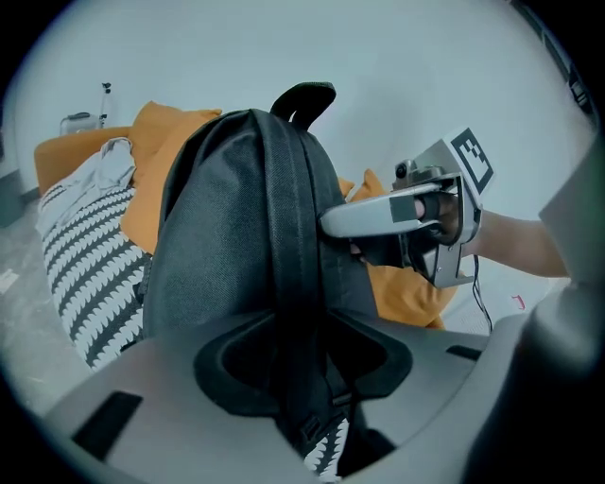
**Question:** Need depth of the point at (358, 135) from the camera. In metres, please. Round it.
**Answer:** 0.40

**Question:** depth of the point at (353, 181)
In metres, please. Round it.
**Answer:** 0.47

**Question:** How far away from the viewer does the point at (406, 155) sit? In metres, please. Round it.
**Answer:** 0.39

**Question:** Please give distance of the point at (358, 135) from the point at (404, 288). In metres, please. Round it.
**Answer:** 0.51

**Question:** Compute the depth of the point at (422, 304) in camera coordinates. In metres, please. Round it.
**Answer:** 0.35

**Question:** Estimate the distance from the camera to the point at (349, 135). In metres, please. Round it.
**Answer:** 0.41

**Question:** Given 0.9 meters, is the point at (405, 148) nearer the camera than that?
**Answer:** yes

